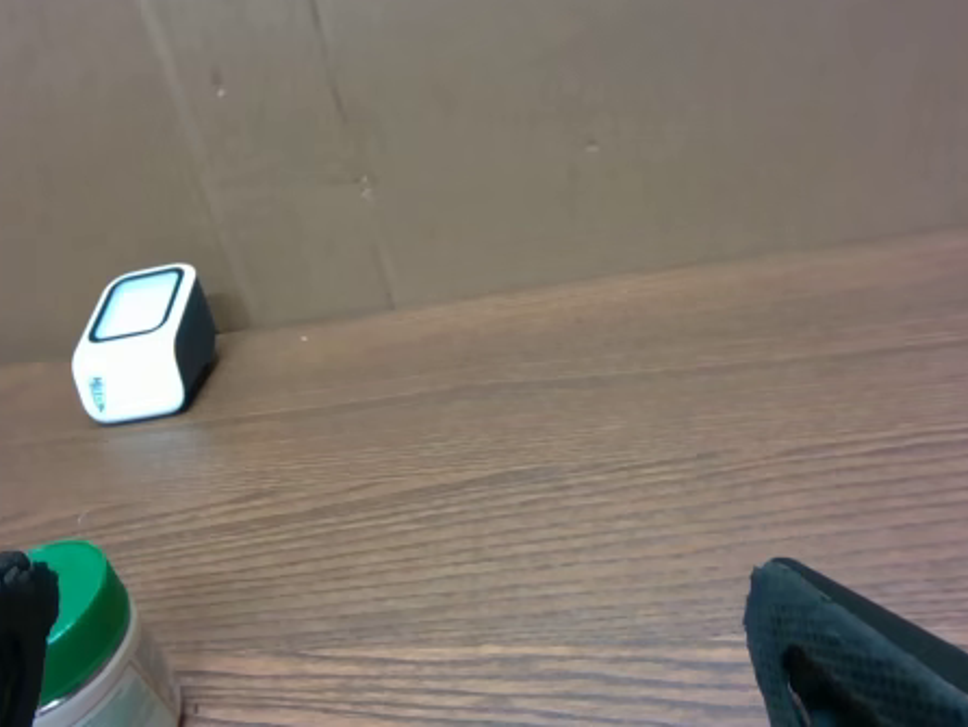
to point at the small bottle how must the gripper move in left right and up down
(in centimetres)
=> Left 11.2 cm, then down 15.1 cm
Where along the depth axis is the small bottle, counting from the camera? (in centimetres)
=> About 25.6 cm
